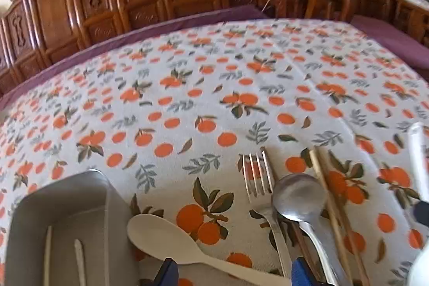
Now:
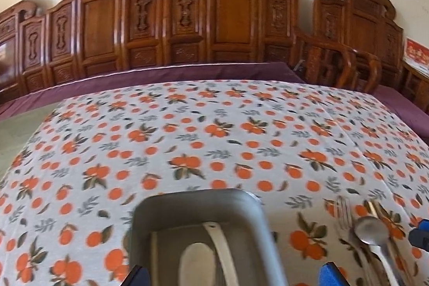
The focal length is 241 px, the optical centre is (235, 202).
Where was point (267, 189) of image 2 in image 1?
[165, 154]
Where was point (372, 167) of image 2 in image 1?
[327, 102]
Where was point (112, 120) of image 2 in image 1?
[46, 110]
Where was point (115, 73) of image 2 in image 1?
[77, 54]
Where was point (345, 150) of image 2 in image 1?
[289, 85]
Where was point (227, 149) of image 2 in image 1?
[135, 113]
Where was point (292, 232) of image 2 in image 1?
[183, 207]
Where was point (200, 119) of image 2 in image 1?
[121, 86]
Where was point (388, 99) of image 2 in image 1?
[374, 30]
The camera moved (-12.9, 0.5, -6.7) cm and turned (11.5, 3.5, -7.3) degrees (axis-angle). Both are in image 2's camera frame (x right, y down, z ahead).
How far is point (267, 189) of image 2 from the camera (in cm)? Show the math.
Match in image 1: (165, 154)
Lens distortion: small
With the camera's turn undone = (165, 154) rotated by (-11.5, -3.5, 7.3) degrees = (154, 193)
Parallax in x = 154 − 267 = -113 px
Pixels from centre = 154 − 235 = -81 px
Depth = (focal length × move right − pixels from centre × move ahead) ÷ parallax = (241 × (-12.9) − (-81) × (-6.7)) ÷ (-113) = (-3108.9 − 542.7) ÷ (-113) = -3651.6 ÷ (-113) = 32.3 cm
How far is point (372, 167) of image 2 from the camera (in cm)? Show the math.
Match in image 1: (327, 102)
Lens distortion: too large to triangulate
Depth by eye ≈ 37.8 cm
